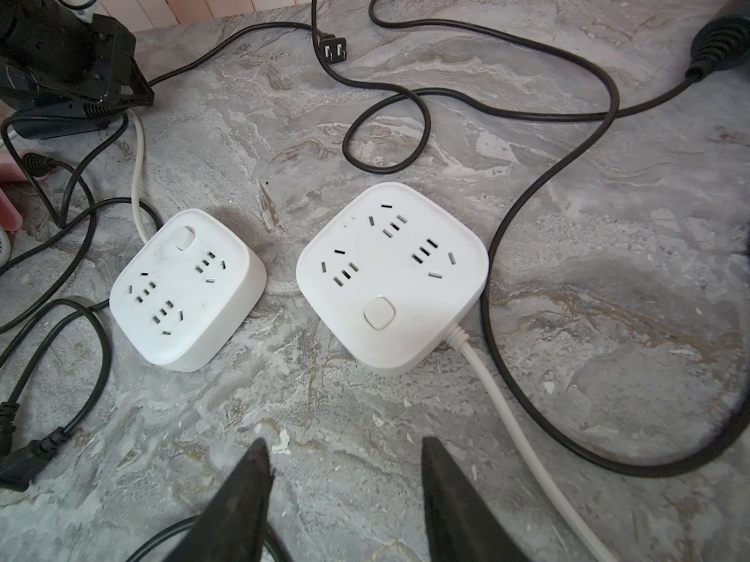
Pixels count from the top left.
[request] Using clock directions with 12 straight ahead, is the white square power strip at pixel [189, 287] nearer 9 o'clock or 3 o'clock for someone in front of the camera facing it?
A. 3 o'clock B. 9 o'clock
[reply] A
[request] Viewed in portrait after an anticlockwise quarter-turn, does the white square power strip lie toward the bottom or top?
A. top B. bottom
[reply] B
